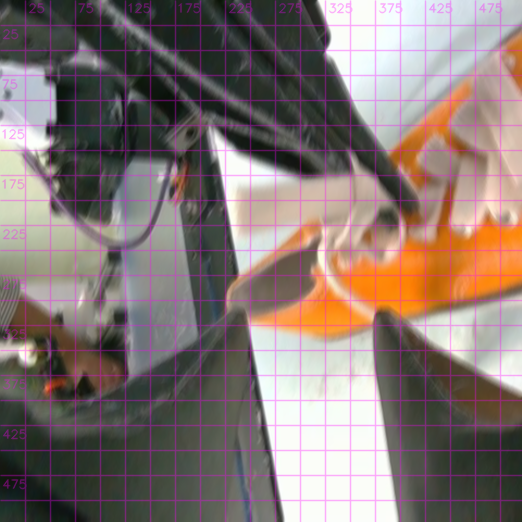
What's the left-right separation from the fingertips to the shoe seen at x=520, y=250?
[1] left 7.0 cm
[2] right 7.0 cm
[2]
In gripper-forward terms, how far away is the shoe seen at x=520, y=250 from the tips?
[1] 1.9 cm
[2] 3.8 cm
[1]
